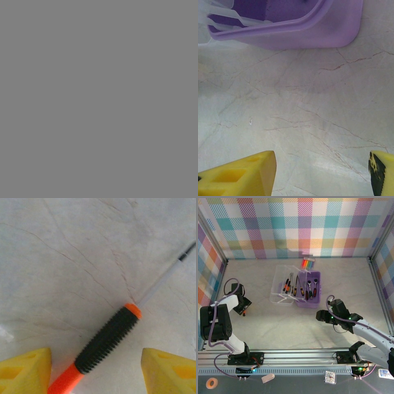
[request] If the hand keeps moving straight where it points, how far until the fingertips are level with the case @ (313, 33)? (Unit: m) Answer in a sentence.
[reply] The approach depth from the fingertips to the case @ (313, 33) is about 0.058 metres.
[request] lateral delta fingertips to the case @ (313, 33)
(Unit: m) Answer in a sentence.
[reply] Seen from the wrist camera, the case @ (313, 33) is offset from the fingertips by 0.006 metres left.
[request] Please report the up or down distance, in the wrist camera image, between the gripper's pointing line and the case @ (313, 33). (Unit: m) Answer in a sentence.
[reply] The up/down move of the end effector in its own frame that lines it up with the case @ (313, 33) is 0.064 metres up.
